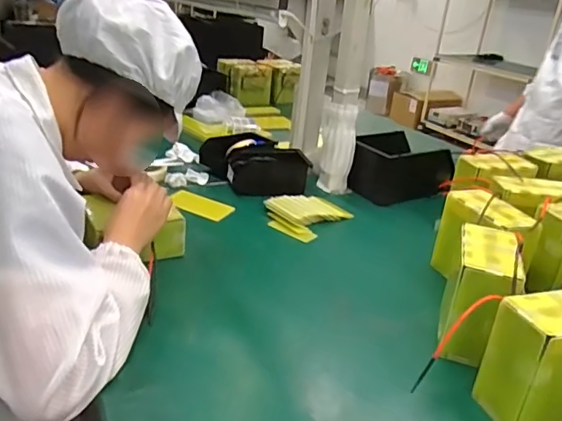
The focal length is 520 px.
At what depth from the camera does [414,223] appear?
109.2cm

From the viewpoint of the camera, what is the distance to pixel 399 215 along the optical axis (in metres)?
1.122

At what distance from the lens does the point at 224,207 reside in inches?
42.07

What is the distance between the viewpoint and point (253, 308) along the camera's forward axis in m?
0.765

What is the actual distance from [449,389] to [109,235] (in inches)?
20.20

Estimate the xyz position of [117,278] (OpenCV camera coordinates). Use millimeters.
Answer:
(-208, 87, 648)

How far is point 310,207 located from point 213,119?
0.760m

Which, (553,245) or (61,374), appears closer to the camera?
(61,374)

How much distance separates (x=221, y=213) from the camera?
105.0cm

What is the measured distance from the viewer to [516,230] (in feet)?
2.518

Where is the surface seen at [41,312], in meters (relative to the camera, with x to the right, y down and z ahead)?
(-0.257, 0.110, 0.546)

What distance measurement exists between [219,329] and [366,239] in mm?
401

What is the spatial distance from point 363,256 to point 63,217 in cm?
54.5

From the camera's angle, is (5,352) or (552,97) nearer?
(5,352)

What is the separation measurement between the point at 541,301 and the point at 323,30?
2.598 ft

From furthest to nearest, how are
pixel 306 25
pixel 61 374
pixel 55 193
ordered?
1. pixel 306 25
2. pixel 55 193
3. pixel 61 374

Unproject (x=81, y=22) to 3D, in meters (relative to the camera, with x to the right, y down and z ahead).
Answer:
(-0.270, -0.253, 0.686)

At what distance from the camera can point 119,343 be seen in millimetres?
617

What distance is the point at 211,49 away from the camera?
2.491m

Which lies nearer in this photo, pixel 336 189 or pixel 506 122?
pixel 336 189

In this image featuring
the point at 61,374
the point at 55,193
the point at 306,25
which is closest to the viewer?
the point at 61,374

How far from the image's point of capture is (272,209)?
1.045m

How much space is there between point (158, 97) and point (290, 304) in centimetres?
37.1
